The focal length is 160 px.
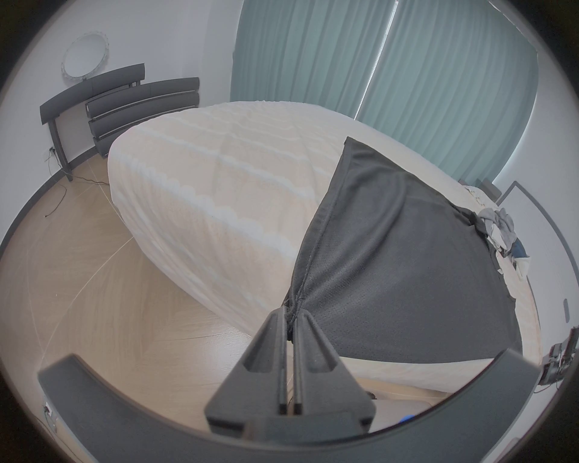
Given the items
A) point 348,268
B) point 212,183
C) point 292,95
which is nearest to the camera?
point 348,268

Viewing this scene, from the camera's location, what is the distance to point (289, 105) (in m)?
0.684

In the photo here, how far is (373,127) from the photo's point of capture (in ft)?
4.113

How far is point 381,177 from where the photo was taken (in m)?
0.235

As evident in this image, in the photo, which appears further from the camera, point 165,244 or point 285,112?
point 285,112

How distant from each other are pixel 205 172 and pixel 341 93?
1753mm

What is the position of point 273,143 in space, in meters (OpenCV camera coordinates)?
(-0.028, -0.160, 0.260)

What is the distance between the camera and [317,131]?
39.8 centimetres

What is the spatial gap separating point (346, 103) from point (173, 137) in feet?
5.526

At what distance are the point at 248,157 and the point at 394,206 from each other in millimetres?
215

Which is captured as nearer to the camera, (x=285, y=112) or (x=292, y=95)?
(x=285, y=112)

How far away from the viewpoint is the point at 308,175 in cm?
20.9

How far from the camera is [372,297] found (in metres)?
0.124

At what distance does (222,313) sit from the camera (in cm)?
27.6

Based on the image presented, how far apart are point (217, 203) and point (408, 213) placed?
0.249 meters

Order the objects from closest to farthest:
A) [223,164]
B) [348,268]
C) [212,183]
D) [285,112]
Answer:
1. [348,268]
2. [212,183]
3. [223,164]
4. [285,112]

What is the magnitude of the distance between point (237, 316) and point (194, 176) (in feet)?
0.734

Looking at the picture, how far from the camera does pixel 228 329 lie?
0.417 m

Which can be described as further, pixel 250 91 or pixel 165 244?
pixel 250 91

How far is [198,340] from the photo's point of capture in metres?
0.373

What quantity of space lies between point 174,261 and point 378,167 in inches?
15.34

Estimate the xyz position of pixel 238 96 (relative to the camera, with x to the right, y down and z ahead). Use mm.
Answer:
(-668, -1793, 1614)

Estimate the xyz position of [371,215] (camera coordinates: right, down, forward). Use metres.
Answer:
(0.099, -0.020, 0.174)
